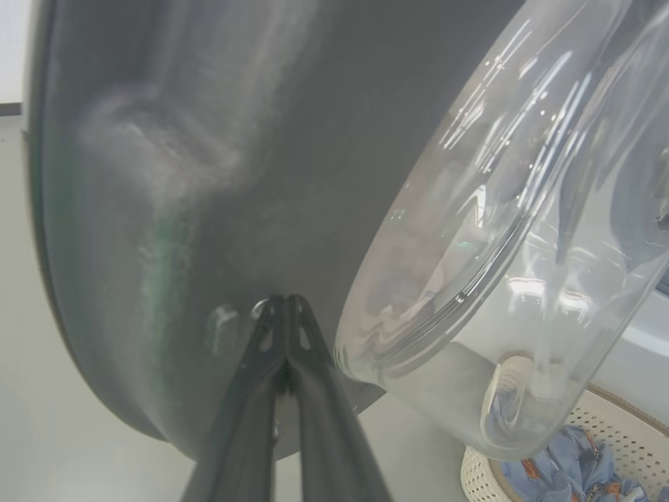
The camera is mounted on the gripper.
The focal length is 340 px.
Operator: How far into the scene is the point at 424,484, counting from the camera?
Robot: 0.539 meters
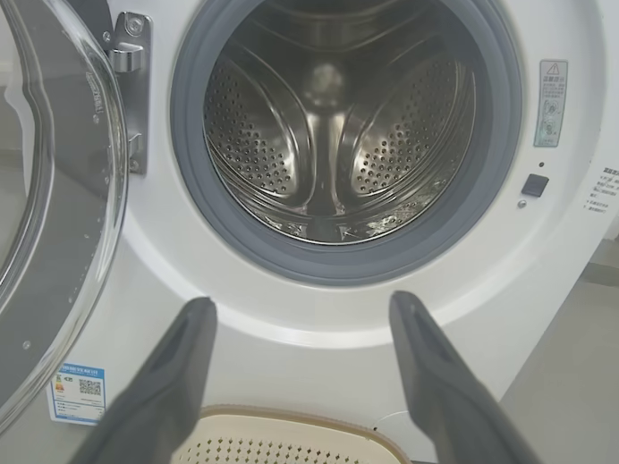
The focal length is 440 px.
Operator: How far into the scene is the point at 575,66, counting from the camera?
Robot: 0.385 meters
